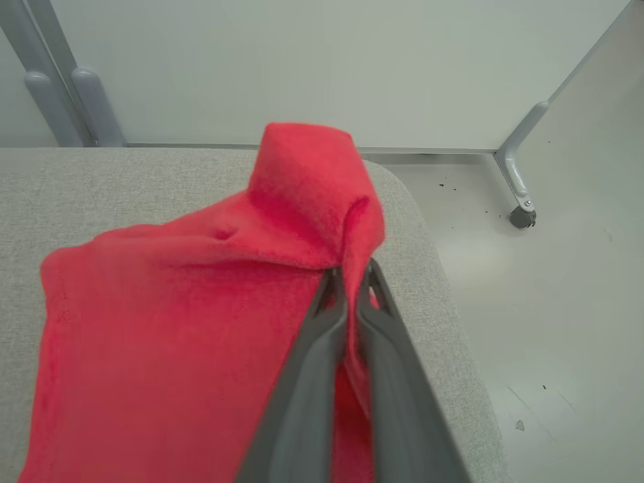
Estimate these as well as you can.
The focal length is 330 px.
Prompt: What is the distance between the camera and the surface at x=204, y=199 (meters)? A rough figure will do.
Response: 0.29 meters

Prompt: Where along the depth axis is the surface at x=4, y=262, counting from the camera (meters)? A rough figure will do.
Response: 0.23 meters

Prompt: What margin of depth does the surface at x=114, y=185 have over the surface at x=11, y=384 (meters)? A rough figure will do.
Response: 0.09 meters

